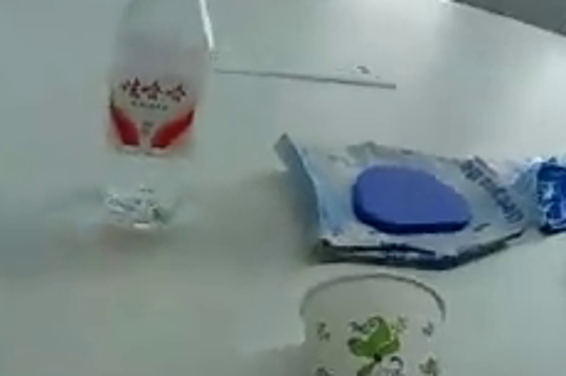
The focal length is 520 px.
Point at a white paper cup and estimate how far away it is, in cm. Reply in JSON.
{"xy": [370, 374], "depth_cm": 20.5}
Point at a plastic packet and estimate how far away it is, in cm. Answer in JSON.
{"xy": [404, 202], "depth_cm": 40.1}
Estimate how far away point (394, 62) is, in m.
0.713
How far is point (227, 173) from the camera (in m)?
0.383
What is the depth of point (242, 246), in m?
0.323
